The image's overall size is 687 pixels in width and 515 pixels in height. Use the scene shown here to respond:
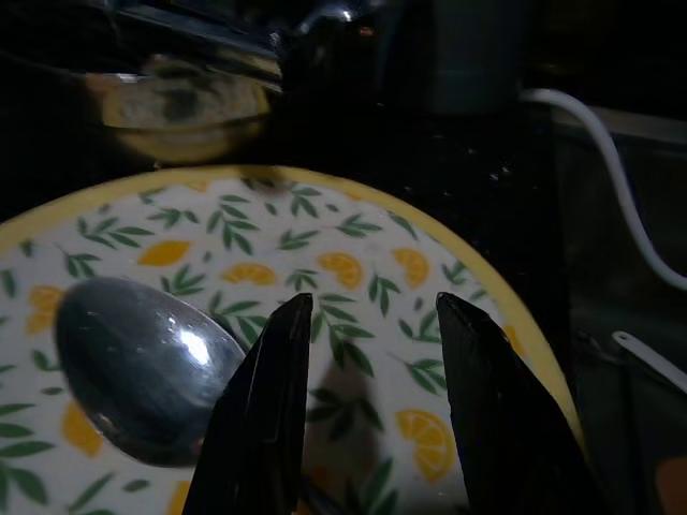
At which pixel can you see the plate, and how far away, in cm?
(354,241), 17.8 cm

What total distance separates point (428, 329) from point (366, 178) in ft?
0.388

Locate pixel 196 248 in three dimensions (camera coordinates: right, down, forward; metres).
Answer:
(-0.060, -0.004, 0.174)

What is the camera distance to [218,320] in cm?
14.9

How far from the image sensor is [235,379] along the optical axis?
0.077 meters

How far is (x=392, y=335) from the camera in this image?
14.7 cm

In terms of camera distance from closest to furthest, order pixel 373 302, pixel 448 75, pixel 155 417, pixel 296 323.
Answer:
pixel 296 323 → pixel 155 417 → pixel 373 302 → pixel 448 75

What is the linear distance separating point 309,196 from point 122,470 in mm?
123

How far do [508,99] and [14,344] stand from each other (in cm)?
31.7

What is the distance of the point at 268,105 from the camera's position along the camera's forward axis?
20.4cm

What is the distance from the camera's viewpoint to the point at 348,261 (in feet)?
0.561

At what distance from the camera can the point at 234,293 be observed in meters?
0.159

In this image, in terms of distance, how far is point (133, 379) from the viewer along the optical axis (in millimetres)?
121

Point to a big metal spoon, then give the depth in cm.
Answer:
(146, 364), 12.3 cm

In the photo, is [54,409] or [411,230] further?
[411,230]

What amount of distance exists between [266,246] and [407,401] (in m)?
0.085

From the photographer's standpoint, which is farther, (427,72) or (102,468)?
(427,72)

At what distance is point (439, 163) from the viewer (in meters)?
0.262

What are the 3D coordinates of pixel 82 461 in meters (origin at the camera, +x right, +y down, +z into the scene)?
(-0.070, 0.054, 0.113)
